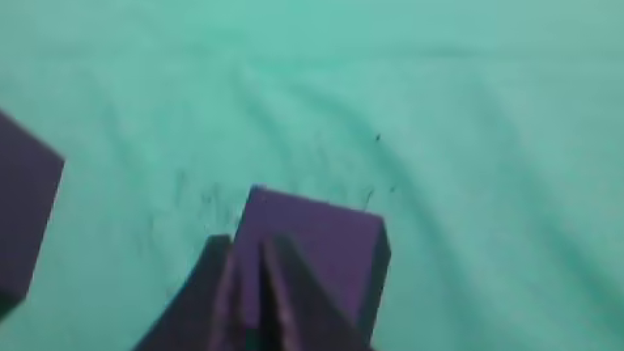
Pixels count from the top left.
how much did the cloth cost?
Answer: can't tell from a photo
how much further forward from the jaw tips to the cube block located at (317, 237)
Answer: 10.2 centimetres from the fingertips.
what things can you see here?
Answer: two dark purple blocks, a teal cloth, blurry dark gripper parts
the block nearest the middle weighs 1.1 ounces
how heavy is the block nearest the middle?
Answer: it weighs 1.1 ounces.
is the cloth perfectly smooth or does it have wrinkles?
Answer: it has some wrinkles and folds in it.
Give the lateral move that would center the gripper on the cube block located at (317, 237).
Answer: Something like 3.0 centimetres to the right.
What vertical correction in the tool frame aligns the tool tip with the cube block located at (317, 237)?
Answer: I'd say 7.9 centimetres down.
